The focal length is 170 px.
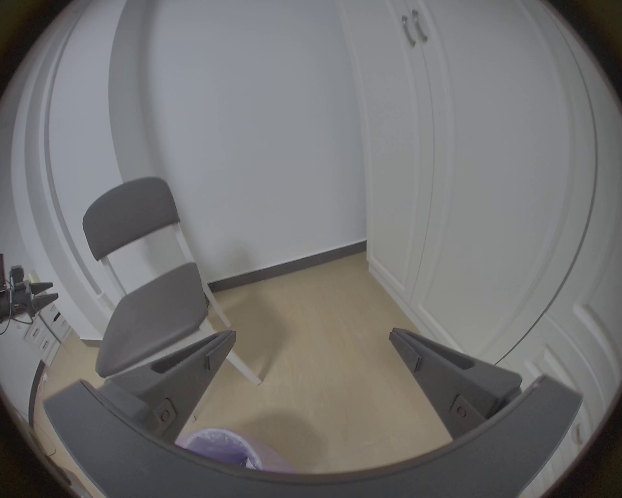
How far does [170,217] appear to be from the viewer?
0.493 meters

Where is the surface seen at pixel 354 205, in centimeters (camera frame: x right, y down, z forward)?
(28.0, -28.3, 103.7)

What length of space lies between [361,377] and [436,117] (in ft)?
2.809

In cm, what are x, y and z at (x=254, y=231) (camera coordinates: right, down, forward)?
(-32.9, -10.3, 96.2)

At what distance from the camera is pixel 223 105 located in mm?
609

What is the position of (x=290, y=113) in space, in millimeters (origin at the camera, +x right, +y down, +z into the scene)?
(-101, -692, 709)

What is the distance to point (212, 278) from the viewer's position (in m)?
1.028

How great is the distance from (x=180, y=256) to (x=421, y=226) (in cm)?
118.6

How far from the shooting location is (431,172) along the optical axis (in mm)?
389

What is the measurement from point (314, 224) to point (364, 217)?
0.353m

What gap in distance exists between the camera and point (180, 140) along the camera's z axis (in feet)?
2.062

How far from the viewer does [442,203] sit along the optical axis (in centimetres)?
38.9

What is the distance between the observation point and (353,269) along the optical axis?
108.2cm

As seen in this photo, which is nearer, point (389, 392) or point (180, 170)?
point (389, 392)

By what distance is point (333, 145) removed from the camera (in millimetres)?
835

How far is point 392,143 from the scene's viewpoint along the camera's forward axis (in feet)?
1.634

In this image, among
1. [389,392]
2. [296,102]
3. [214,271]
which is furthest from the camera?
[214,271]

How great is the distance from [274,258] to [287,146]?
2.203 feet

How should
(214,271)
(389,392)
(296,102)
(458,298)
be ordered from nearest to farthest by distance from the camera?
(458,298) < (389,392) < (296,102) < (214,271)

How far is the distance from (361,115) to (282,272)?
100.6 centimetres

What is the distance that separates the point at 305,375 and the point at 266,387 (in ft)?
0.531

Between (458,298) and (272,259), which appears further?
(272,259)

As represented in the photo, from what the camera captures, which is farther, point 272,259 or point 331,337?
point 272,259
